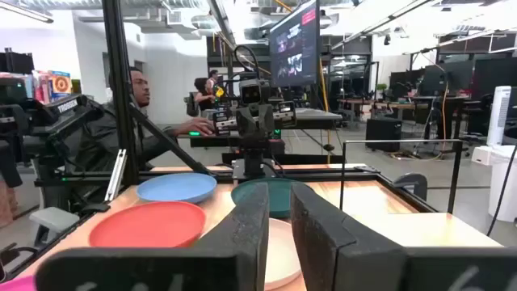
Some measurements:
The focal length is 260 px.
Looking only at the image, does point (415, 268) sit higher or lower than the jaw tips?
Lower.

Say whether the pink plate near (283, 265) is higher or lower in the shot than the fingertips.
Lower.

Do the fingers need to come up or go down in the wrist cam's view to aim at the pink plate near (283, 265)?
Down.

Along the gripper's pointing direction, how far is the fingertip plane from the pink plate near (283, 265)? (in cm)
~22.2 cm.

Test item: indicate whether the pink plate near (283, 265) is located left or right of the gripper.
Right.

